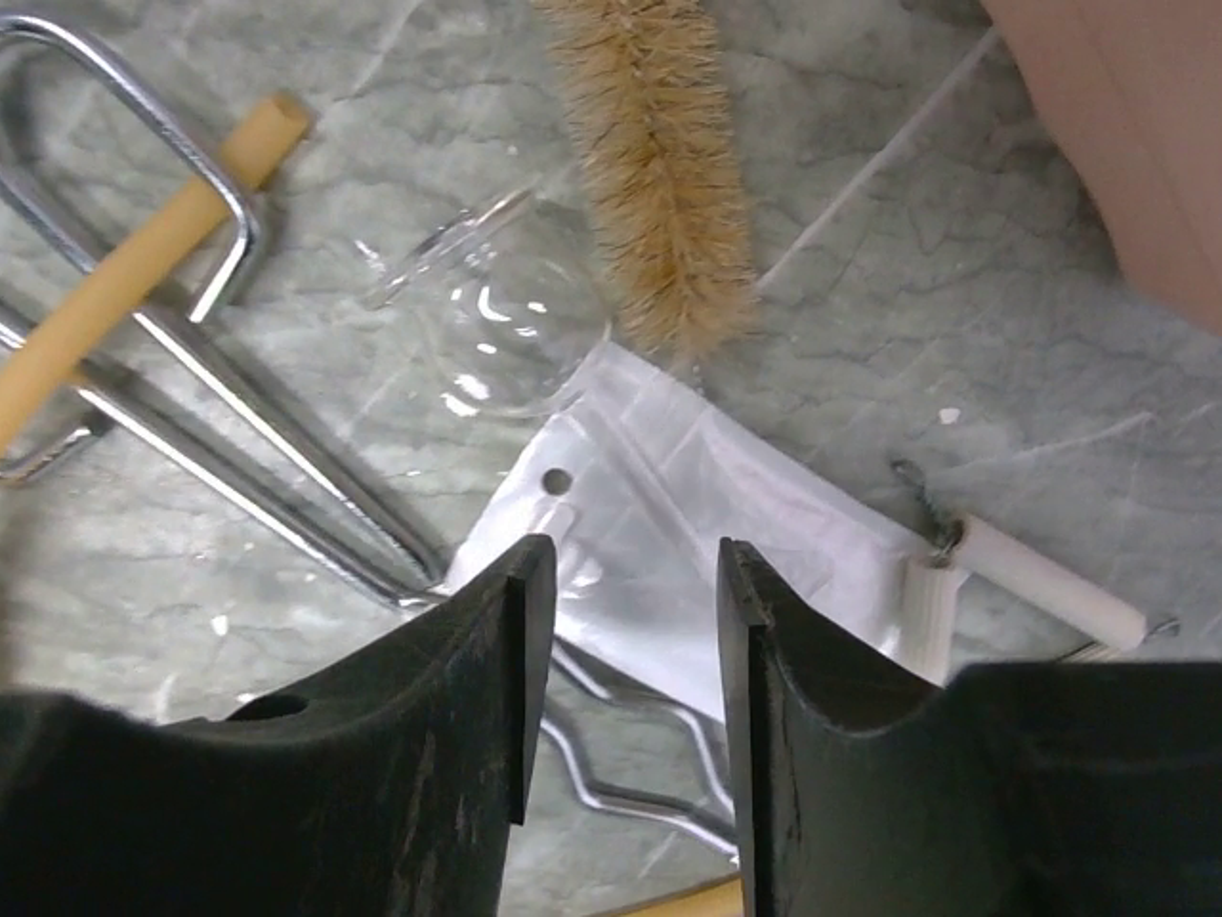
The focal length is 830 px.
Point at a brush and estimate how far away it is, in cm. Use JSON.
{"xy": [632, 48], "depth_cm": 13.9}
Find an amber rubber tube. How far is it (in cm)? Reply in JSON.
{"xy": [109, 295], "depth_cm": 13.1}
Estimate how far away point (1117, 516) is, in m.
0.186
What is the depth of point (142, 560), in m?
0.158
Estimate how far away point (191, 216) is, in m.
0.134
